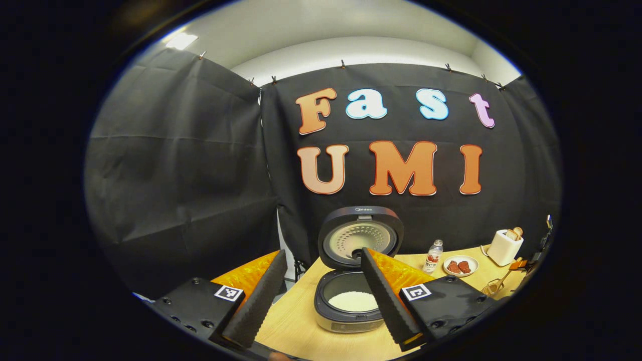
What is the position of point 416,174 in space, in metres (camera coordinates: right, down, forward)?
(0.490, -0.049, 0.725)

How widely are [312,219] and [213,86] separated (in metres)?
1.141

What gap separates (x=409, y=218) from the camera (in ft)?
2.481

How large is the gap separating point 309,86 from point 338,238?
1.052 m

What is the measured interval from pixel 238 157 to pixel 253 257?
67.8 centimetres

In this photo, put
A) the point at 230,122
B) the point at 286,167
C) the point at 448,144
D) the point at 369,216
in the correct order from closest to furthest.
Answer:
the point at 369,216 → the point at 448,144 → the point at 230,122 → the point at 286,167

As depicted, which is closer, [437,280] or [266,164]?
[437,280]

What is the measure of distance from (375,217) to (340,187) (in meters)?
0.557

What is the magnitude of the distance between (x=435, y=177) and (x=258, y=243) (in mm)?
1100

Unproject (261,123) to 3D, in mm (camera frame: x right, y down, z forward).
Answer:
(-445, -505, 1065)

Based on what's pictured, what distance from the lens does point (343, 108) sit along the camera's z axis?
33.34 inches

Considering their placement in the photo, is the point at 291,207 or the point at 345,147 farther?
the point at 291,207

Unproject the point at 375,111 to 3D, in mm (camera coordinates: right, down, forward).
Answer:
(307, -456, 780)

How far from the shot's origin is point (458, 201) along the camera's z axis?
636 mm

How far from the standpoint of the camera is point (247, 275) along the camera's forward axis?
92mm

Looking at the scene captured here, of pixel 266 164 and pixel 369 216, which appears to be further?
pixel 266 164

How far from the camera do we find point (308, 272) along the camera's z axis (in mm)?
658

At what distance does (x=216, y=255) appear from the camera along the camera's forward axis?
0.562m

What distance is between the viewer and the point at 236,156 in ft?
2.664

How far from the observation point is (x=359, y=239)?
1.317 feet

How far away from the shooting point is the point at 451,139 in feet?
2.044

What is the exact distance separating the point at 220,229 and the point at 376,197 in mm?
814

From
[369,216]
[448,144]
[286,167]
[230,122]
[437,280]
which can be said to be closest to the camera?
[437,280]
